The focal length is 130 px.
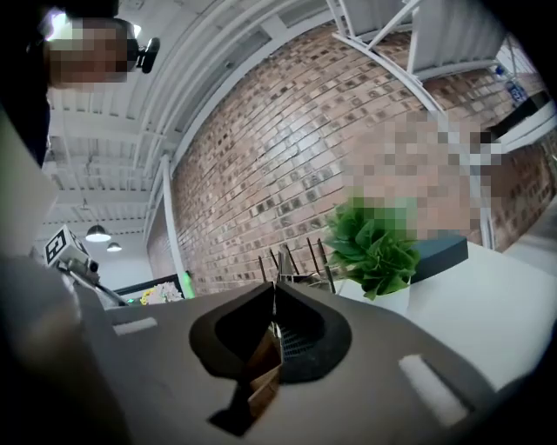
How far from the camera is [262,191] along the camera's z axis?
709 mm

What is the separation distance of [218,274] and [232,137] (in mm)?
1076

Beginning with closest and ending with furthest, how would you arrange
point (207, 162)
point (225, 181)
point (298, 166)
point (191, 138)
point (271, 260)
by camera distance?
point (298, 166)
point (271, 260)
point (225, 181)
point (207, 162)
point (191, 138)

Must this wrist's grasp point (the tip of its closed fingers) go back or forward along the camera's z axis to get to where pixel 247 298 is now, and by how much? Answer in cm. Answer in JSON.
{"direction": "back", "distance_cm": 2.7}

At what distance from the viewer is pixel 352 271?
26.9 cm

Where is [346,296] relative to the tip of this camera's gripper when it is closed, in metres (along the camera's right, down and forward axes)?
(0.238, 0.203, 0.263)

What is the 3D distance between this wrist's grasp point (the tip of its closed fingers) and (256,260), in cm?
69.1

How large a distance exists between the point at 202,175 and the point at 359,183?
1.21 meters

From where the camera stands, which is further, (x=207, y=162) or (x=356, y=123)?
(x=207, y=162)

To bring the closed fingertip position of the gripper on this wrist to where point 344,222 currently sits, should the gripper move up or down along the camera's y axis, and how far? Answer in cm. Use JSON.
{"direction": "up", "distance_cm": 4.9}

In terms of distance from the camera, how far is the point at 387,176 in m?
0.40

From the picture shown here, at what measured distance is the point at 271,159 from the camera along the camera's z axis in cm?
66.6

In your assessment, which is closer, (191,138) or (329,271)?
(329,271)

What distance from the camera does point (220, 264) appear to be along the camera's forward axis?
3.192 feet

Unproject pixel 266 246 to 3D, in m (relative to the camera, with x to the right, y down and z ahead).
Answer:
(-0.056, 0.148, 0.712)

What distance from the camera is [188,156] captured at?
1.25 m

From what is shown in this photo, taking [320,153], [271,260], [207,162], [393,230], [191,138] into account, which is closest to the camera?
[393,230]

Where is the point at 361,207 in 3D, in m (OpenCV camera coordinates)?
(0.140, -0.020, 0.195)

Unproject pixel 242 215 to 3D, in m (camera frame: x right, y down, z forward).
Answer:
(-0.216, -0.028, 0.803)

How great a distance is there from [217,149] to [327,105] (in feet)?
2.80

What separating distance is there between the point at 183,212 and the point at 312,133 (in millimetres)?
1548

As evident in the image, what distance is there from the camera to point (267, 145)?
67.6cm

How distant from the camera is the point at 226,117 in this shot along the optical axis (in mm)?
866

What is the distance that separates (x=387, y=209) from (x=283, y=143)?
0.60 m

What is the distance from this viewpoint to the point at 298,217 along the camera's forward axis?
23.87 inches

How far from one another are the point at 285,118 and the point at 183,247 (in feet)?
5.70

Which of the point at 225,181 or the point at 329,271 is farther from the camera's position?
the point at 225,181
